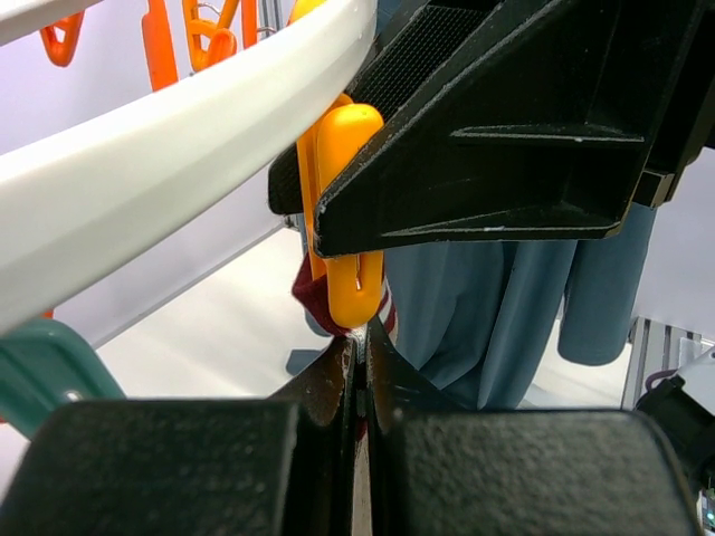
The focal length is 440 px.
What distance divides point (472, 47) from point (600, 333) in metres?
0.420

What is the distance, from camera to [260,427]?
33 mm

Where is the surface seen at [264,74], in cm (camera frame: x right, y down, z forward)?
(-1.5, -2.9, 6.5)

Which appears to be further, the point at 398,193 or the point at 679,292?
the point at 679,292

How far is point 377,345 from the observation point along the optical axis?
0.372 ft

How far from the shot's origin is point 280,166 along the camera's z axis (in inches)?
4.37

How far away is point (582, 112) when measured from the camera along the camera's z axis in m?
0.108

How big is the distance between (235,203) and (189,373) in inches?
14.91

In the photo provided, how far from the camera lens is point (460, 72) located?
3.60 inches

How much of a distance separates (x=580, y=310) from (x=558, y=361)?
0.239m

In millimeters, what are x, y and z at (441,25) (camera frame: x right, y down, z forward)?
(21, -65, 115)

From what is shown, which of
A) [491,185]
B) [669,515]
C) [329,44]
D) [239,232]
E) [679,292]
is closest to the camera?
[669,515]

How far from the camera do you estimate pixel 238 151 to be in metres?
0.063

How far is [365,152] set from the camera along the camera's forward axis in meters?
0.090

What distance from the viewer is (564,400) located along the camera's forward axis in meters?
0.586

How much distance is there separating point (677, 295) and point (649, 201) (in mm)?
698

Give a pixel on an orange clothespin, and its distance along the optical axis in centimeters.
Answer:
(354, 293), 11.4 centimeters

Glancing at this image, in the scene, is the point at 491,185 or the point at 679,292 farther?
the point at 679,292
